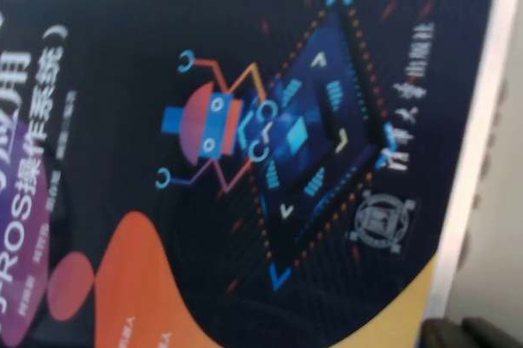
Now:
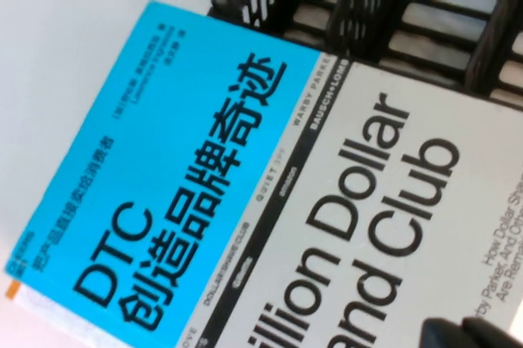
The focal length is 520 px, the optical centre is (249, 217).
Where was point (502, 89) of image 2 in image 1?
out of view
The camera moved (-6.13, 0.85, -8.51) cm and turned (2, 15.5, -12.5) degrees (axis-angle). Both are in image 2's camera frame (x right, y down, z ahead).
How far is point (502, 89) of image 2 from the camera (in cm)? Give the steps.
In image 1: out of view, so can't triangulate
Depth by eye: about 34.8 cm
